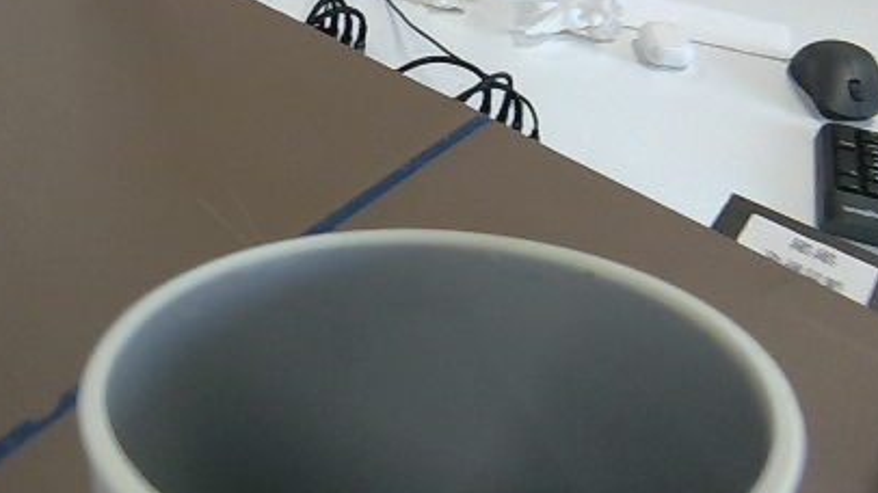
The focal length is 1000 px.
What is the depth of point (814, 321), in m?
0.53
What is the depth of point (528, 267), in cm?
14.2
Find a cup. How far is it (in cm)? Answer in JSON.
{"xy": [407, 463], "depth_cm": 15.4}
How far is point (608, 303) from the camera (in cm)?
13.4
